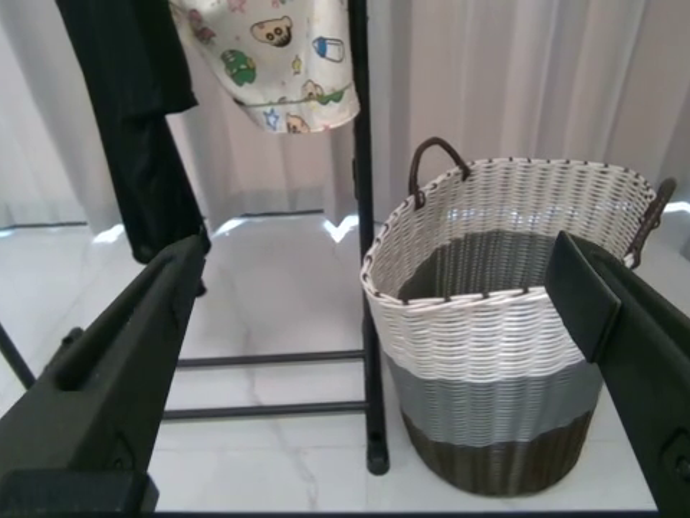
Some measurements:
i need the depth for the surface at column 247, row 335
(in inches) 44.4
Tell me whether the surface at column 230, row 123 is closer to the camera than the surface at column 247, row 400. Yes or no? No.
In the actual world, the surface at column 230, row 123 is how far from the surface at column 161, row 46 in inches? 34.9
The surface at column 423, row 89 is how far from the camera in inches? 51.3
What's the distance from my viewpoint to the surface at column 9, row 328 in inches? 46.1
